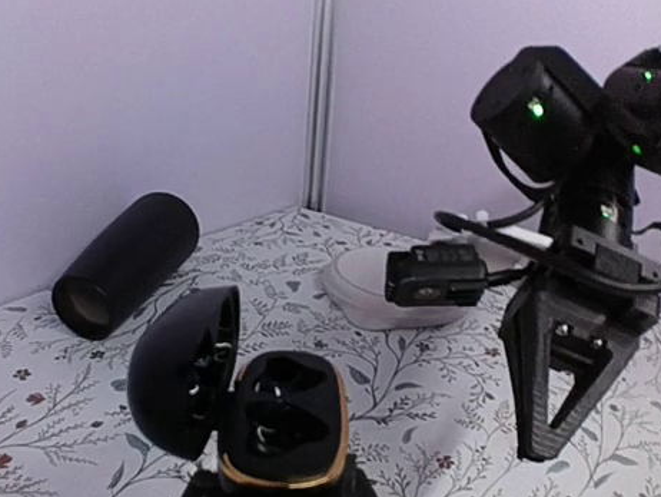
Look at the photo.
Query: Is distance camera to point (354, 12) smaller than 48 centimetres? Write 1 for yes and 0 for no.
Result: 0
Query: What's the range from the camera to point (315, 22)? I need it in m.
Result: 0.81 metres
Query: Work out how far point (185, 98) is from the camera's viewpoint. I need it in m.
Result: 0.62 metres
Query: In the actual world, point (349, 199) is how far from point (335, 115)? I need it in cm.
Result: 16 centimetres
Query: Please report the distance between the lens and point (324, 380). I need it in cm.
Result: 9 centimetres
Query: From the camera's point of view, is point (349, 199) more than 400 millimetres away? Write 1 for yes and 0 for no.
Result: 1
